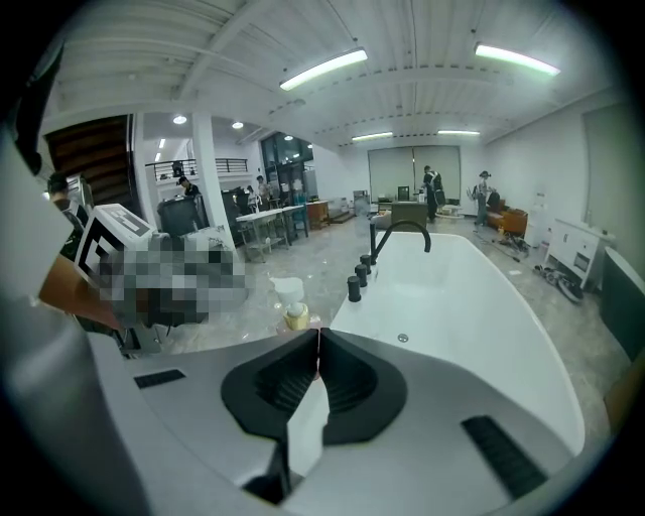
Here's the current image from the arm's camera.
Please give distance of pixel (326, 253) from pixel (381, 287). Measure in m. Tell me briefly. 1.43 m or so.
I need to know if pixel (243, 196) is closer than 1.4 m to the camera. Reply YES or NO. NO
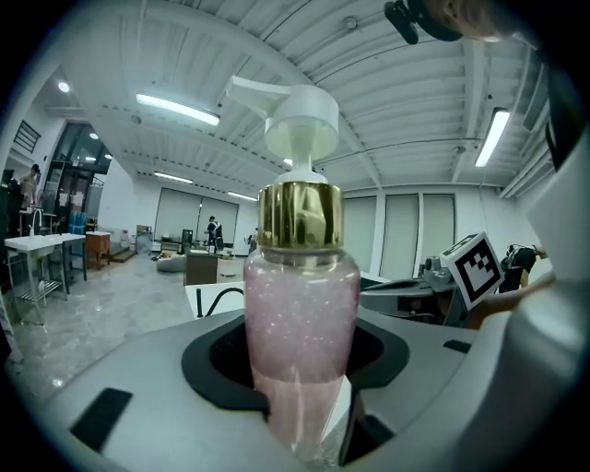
Please give distance of pixel (224, 187) from pixel (204, 215). Measure in m. Tell me briefly. 1.31 m or so.
I need to know if pixel (204, 215) is closer than 10 m to the camera. Reply YES or NO. YES
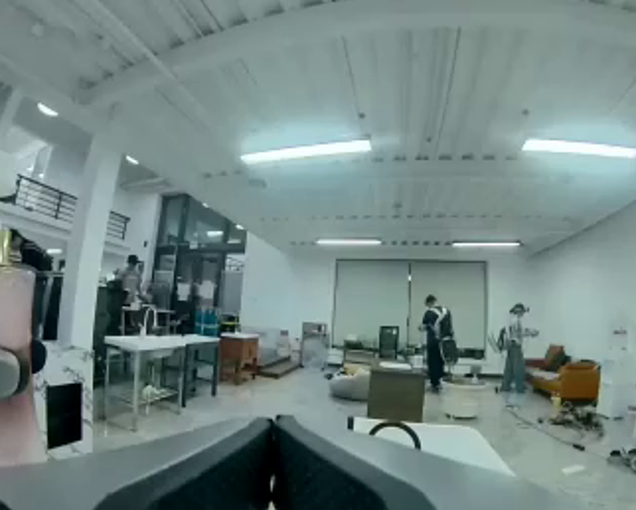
Please give distance of pixel (198, 151) from pixel (168, 161). Measure in m. Tell me briefly. 0.42 m or so.
I need to know if pixel (281, 218) is closer than 3 m to the camera. Reply YES or NO. NO
